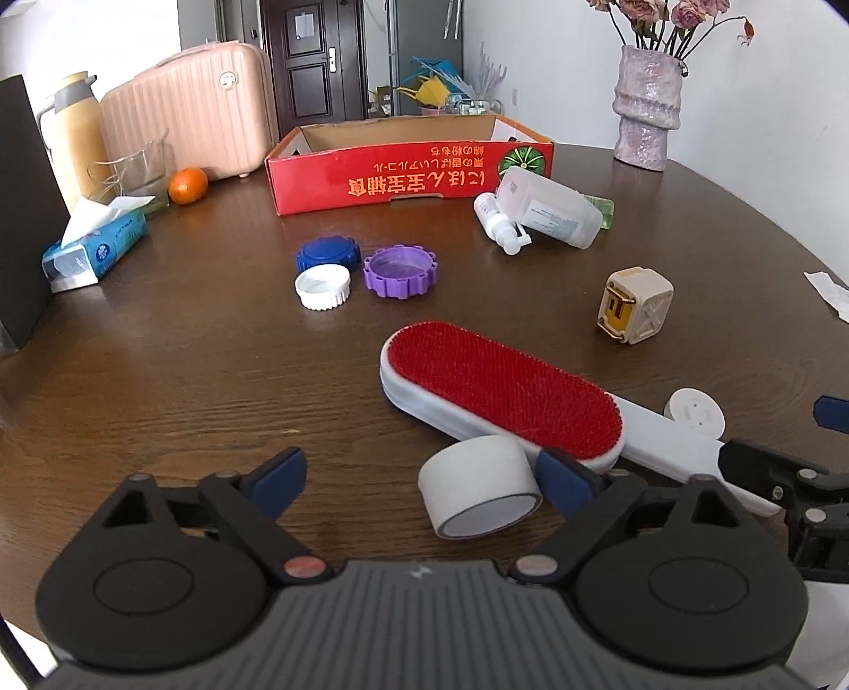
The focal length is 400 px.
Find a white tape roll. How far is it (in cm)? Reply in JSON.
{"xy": [478, 487], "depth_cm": 13.2}
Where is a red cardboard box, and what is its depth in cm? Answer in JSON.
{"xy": [370, 161], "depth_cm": 39.1}
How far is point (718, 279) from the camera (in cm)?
31.6
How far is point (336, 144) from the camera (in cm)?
56.6
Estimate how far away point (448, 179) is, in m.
0.418
